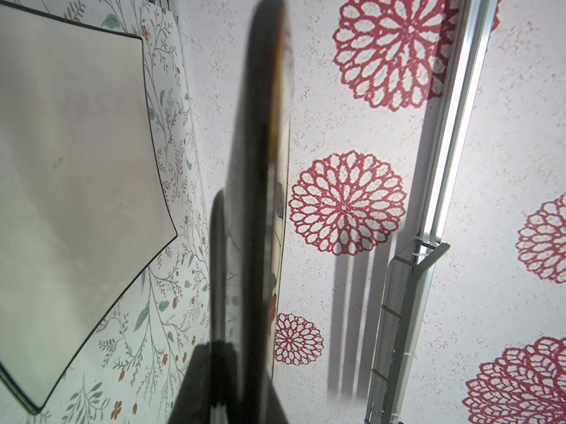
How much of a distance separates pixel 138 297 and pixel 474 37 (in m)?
0.544

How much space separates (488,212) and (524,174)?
0.069 metres

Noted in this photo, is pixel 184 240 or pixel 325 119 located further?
pixel 325 119

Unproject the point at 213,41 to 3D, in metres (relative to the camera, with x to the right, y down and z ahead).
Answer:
(-0.123, -0.277, 0.438)

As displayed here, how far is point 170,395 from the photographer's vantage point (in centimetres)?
38.3

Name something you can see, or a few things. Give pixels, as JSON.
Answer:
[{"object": "flowered plate", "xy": [259, 157]}, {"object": "white plate", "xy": [13, 179]}]

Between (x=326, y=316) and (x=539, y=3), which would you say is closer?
(x=539, y=3)

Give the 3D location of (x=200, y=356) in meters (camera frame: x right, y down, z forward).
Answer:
(-0.027, 0.043, 0.080)

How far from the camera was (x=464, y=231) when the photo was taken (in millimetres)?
557

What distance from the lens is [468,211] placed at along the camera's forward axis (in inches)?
21.31

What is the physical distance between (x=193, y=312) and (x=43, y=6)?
44.2 centimetres

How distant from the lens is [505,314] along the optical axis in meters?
0.620

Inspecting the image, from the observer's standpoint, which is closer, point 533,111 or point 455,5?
point 455,5

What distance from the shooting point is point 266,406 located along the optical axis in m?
0.063

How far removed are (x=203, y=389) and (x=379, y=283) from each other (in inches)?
23.81

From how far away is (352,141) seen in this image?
504 millimetres

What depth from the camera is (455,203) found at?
538mm

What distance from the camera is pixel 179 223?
402 mm
